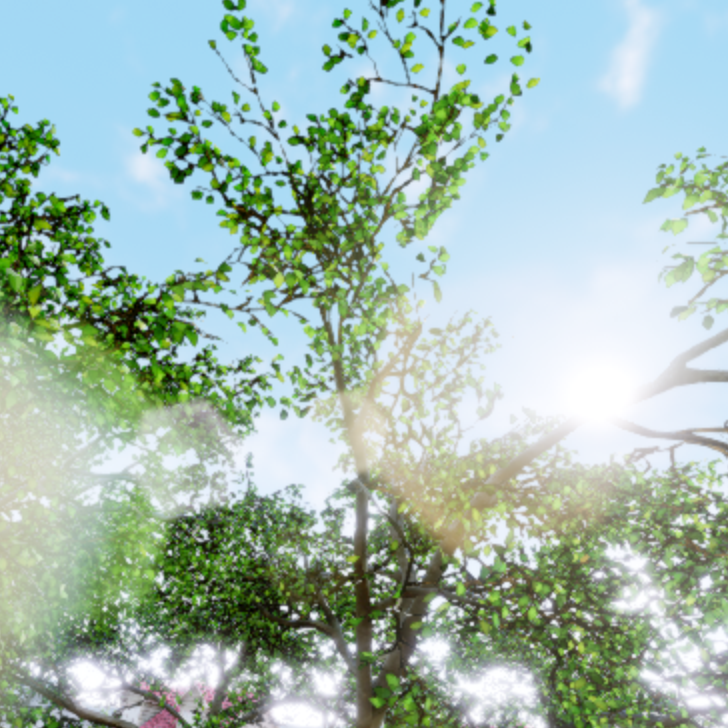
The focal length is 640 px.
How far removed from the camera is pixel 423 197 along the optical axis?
22.7ft

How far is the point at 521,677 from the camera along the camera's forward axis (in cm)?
1838

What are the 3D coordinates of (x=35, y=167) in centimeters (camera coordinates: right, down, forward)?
(-425, -249, 804)

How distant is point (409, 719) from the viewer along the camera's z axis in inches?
185

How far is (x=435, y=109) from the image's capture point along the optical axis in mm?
6914

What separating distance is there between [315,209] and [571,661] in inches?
285

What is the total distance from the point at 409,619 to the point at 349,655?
1537 mm

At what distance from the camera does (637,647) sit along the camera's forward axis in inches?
355

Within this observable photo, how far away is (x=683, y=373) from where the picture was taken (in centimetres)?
879

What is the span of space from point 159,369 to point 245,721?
75.1 ft

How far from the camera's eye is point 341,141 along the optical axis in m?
6.73

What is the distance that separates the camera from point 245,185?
6.76 m

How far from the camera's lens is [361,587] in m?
9.95

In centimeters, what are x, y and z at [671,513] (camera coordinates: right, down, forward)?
(334, 171, 750)

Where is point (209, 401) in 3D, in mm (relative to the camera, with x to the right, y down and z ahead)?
(-1502, 368, 5939)

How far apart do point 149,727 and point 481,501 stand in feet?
110
